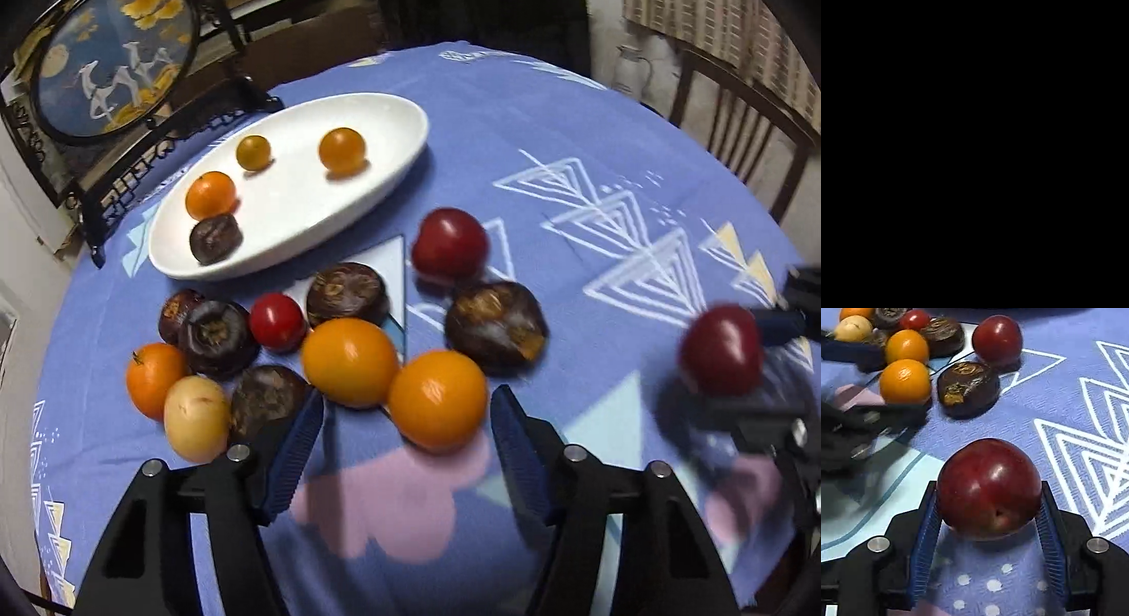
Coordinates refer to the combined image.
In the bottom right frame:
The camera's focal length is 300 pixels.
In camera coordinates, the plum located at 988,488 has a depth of 3.9 inches.
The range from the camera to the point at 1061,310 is 9.8 inches.
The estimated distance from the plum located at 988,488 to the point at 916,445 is 3.8 inches.
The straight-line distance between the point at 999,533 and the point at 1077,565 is 1.4 inches.
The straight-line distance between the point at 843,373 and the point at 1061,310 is 8.5 inches.
